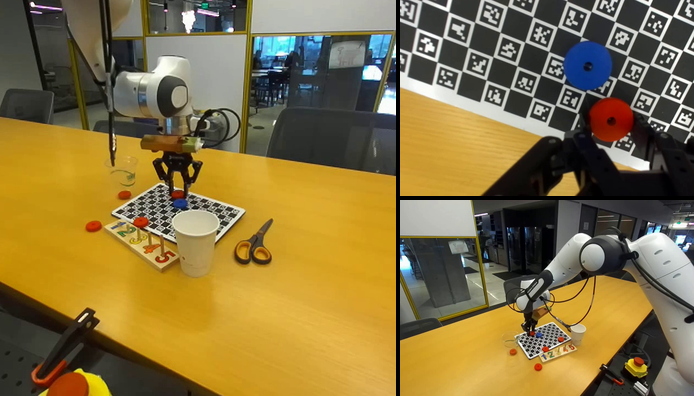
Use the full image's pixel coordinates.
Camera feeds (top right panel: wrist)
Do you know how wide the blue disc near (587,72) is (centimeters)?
around 3.7 cm
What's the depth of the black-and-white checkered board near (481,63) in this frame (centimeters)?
around 16.2 cm
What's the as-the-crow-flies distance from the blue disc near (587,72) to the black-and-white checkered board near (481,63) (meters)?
around 0.086 m
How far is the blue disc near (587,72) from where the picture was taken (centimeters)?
around 15.4 cm
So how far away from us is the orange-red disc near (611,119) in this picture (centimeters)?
around 16.9 cm
